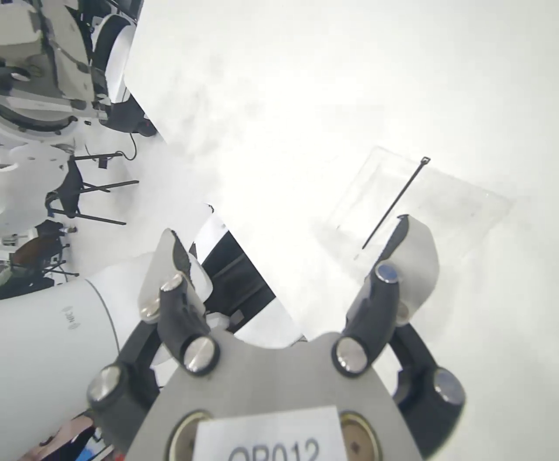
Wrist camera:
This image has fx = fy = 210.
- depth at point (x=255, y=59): 0.27 m.
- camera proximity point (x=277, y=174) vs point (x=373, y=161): Point (x=373, y=161).
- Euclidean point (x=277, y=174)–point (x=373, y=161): 0.11 m.
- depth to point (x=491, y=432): 0.16 m.
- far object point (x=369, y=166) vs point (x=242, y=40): Point (x=242, y=40).
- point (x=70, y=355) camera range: 0.27 m.
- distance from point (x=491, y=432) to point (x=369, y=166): 0.25 m.
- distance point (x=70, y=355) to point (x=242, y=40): 0.51 m.
